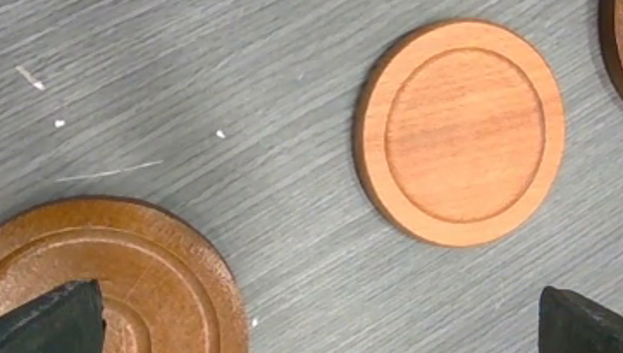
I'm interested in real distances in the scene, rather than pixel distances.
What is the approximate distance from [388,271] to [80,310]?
0.587 ft

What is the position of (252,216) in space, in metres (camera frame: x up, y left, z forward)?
(-0.015, 0.022, 0.282)

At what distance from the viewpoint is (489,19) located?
11.55 inches

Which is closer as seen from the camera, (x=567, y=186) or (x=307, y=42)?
(x=307, y=42)

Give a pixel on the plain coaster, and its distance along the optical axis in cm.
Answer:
[458, 135], 29.4 cm

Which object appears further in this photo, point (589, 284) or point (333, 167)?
point (589, 284)

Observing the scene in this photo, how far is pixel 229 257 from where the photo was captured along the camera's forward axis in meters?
0.281

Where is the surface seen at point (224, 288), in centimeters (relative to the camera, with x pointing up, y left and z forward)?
(-4.1, 3.2, 27.3)

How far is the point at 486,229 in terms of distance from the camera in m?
0.300

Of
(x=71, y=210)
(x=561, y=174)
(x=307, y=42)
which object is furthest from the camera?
(x=561, y=174)

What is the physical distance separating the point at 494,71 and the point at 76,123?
0.159 metres

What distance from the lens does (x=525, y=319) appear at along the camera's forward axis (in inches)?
12.51

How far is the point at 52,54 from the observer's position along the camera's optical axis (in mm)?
257

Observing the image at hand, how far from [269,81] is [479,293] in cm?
12.5

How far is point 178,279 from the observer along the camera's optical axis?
0.268 m

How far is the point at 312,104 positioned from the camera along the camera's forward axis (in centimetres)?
28.3

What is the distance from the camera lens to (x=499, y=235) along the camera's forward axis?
0.989 feet

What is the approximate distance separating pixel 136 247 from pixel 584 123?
0.191 m
